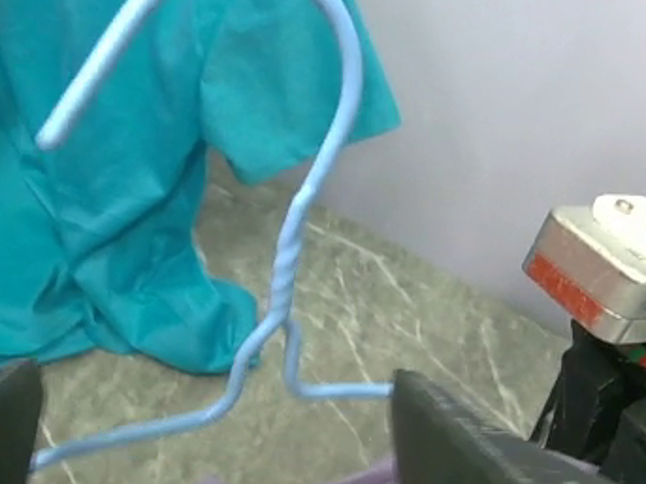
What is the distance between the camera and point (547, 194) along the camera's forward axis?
74.0 centimetres

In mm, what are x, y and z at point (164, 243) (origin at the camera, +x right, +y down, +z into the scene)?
(-135, 2, 618)

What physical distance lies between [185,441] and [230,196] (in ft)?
1.047

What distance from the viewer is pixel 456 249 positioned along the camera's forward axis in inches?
32.46

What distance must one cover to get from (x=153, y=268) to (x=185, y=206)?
67 mm

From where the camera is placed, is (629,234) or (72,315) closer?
(629,234)

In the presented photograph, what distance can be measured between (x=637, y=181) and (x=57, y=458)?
1.807ft

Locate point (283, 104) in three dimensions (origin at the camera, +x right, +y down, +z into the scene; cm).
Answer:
(-2.7, -9.1, 49.9)

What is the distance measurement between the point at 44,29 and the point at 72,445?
325 mm

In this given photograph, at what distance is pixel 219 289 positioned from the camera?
0.695 m

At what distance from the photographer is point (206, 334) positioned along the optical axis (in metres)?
0.617

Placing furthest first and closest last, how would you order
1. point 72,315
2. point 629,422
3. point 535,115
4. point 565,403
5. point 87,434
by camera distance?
point 535,115
point 72,315
point 87,434
point 565,403
point 629,422

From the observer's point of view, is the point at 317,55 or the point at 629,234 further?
the point at 317,55

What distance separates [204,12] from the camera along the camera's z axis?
0.473 m

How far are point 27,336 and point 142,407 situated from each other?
0.368 ft

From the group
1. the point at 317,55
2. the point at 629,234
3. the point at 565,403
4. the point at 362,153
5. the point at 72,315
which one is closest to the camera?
the point at 629,234

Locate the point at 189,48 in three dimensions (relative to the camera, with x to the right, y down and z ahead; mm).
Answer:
(-88, -126, 485)

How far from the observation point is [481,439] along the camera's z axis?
104 mm

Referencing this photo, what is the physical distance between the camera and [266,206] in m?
0.829

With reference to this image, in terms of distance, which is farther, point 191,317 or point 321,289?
point 321,289

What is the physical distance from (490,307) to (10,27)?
0.534 metres

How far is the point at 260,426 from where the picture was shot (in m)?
0.618

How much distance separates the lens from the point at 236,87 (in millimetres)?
492
